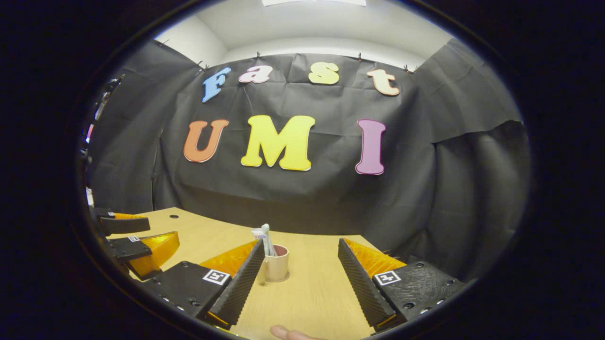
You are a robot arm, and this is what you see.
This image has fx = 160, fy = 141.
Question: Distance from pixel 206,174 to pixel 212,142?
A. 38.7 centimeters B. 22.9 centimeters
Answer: B

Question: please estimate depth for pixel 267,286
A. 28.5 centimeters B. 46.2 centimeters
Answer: A

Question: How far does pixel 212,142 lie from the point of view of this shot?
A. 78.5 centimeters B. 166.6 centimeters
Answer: A

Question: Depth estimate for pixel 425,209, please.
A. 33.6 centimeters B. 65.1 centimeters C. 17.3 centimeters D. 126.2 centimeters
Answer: B

